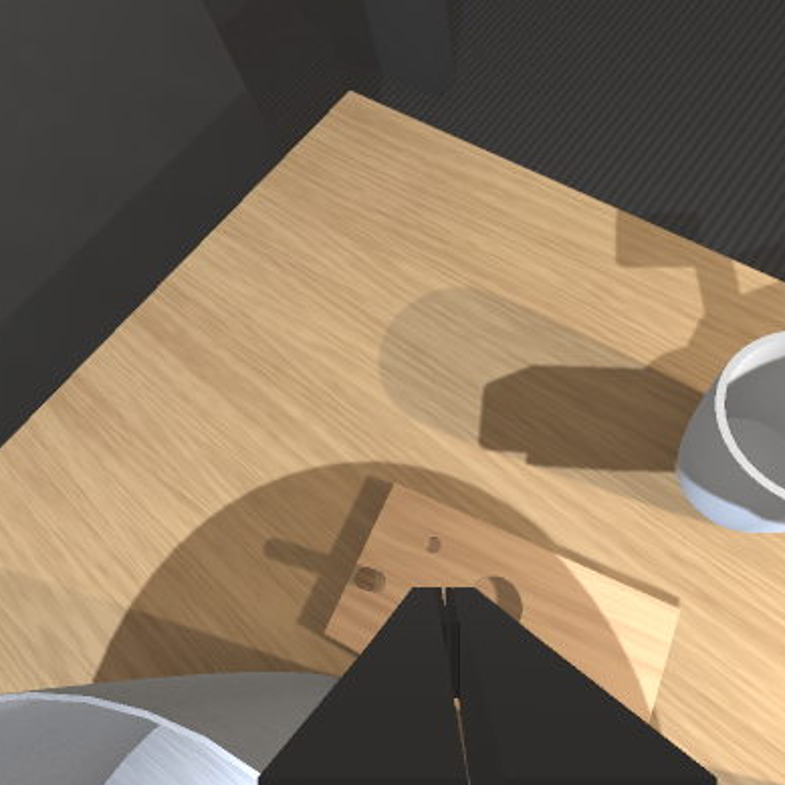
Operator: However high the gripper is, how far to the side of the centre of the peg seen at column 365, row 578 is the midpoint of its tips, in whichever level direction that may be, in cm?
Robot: 6cm
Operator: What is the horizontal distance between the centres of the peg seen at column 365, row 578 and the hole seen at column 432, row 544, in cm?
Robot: 3cm
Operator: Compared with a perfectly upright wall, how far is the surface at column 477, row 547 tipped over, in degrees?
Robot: 90 deg
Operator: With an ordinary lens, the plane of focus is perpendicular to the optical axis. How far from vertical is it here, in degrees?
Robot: 65 deg
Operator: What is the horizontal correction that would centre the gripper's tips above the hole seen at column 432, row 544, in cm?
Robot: 4cm
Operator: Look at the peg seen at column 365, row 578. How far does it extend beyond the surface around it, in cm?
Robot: 2cm
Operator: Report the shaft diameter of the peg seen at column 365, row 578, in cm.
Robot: 1cm
